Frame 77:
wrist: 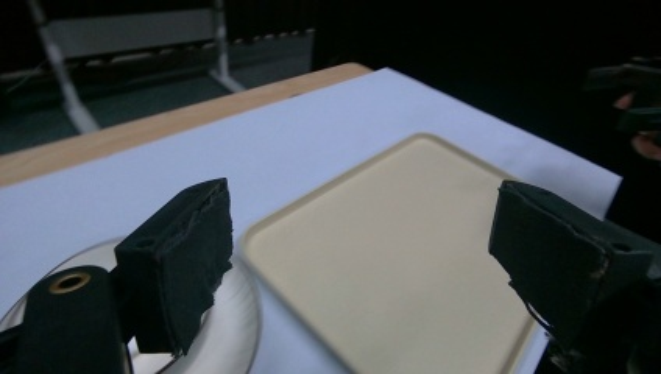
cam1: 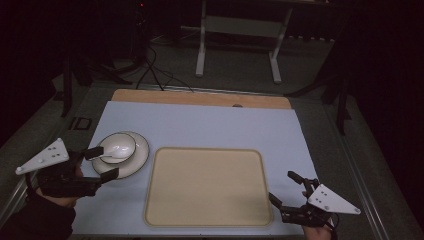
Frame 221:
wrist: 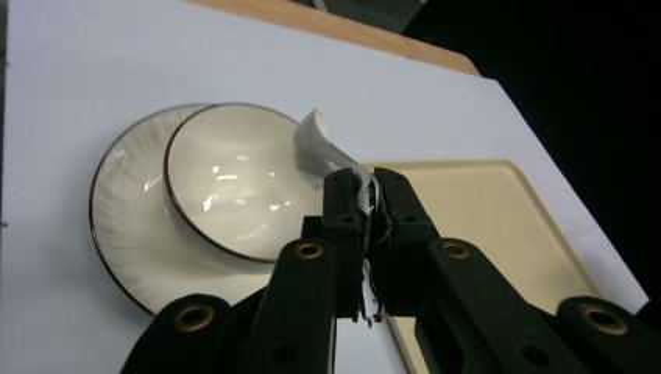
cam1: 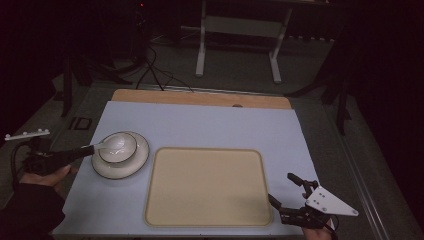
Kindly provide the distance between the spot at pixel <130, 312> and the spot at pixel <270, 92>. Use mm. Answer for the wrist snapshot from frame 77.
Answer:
623
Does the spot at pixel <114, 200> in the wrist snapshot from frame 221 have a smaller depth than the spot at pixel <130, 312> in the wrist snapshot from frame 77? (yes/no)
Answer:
No.
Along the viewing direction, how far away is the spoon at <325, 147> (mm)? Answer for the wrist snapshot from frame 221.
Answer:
158
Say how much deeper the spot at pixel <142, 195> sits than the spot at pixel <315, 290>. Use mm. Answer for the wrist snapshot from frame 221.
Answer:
166
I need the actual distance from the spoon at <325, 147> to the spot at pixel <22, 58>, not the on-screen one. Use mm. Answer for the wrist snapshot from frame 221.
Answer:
248
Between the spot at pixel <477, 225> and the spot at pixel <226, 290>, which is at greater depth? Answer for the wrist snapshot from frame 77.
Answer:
spot at pixel <477, 225>
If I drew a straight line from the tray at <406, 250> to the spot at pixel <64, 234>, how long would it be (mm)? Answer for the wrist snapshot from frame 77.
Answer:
351
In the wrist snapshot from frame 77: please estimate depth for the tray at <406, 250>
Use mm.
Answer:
376
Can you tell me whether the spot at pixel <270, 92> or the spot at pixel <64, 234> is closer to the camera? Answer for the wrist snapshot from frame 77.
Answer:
spot at pixel <64, 234>
